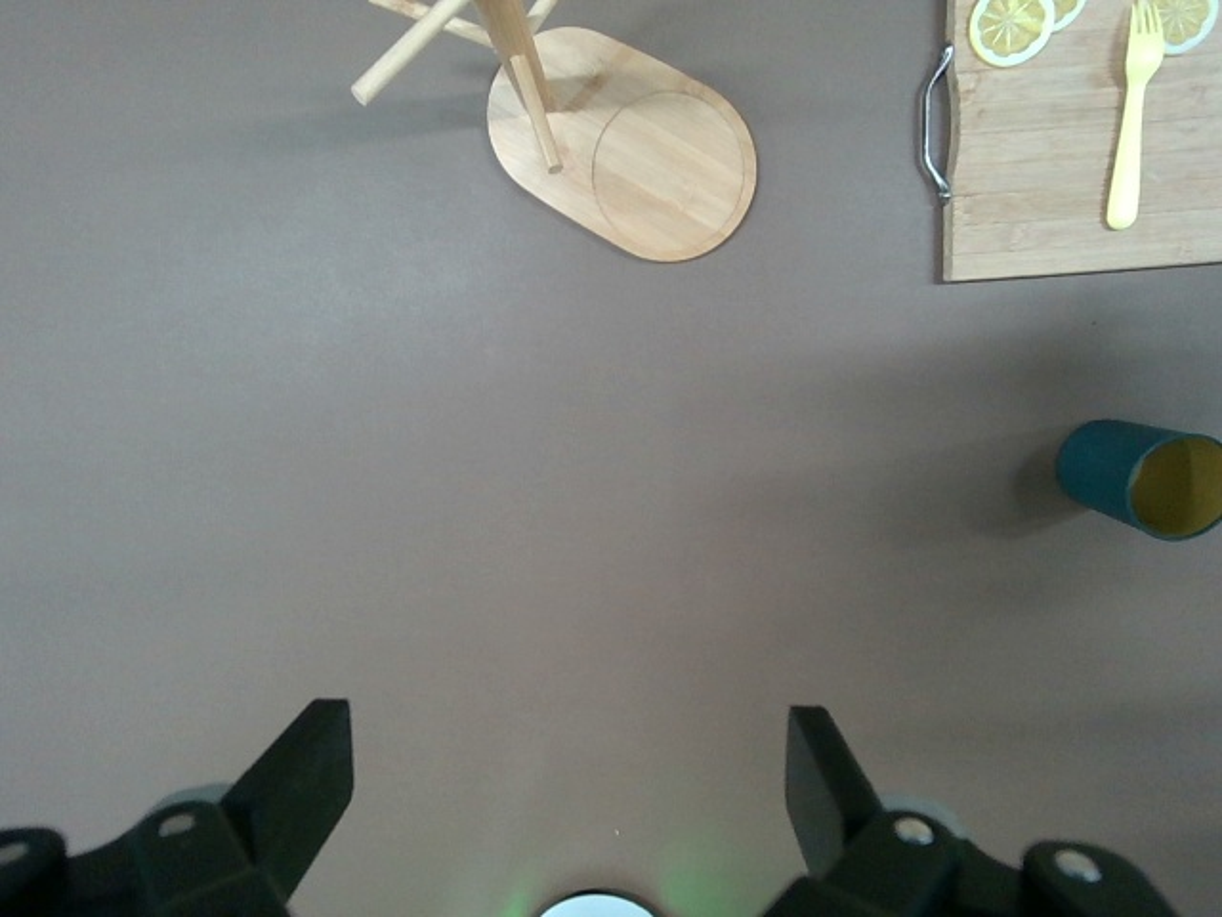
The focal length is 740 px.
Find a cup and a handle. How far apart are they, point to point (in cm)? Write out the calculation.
Cup: at (1169, 482), depth ≈ 58.5 cm
Handle: at (1127, 172), depth ≈ 56.6 cm
Difference across the image ≈ 24.4 cm
Depth difference = 58.5 - 56.6 = 1.9 cm
Total distance = √(difference across the image² + depth difference²) = √(24.4² + 1.9²) = 24.5 cm
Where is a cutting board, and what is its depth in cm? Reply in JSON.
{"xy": [1037, 123], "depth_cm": 56.4}
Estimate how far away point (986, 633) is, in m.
0.660
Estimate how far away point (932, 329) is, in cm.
61.1
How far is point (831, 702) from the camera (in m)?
0.671
